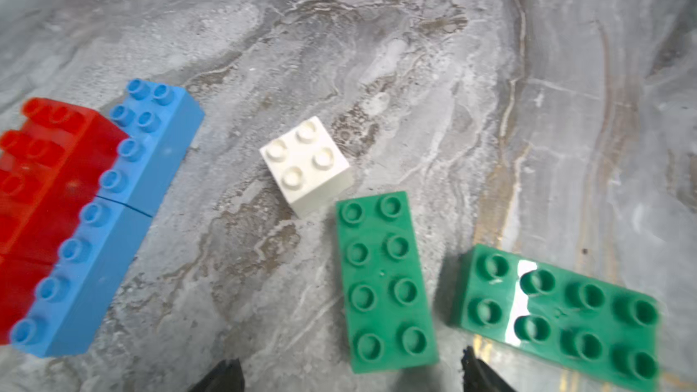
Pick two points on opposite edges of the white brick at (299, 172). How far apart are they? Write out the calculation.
Real size ≈ 3.1 cm
Opposite edges: (278, 186), (338, 149)
Size in the image = √((338 - 278)² + (186 - 149)²) = 70 px
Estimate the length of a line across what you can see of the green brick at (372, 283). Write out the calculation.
Real size ≈ 3.1 cm
Opposite edges: (342, 288), (422, 277)
Size in the image = √((422 - 342)² + (288 - 277)²) = 81 px
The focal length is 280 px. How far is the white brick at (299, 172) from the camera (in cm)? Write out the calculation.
Depth = focal length × real size / size in the image = 280 × 3.1 / 70 = 12.4 cm
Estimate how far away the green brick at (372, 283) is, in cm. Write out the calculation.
Depth = focal length × real size / size in the image = 280 × 3.1 / 81 = 10.7 cm
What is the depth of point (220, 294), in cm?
13.0
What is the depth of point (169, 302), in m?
0.131
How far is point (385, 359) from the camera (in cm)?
9.8
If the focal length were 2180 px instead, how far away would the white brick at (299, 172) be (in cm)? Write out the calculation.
Depth = focal length × real size / size in the image = 2180 × 3.1 / 70 = 96.5 cm
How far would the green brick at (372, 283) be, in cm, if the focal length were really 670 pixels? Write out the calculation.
Depth = focal length × real size / size in the image = 670 × 3.1 / 81 = 25.6 cm
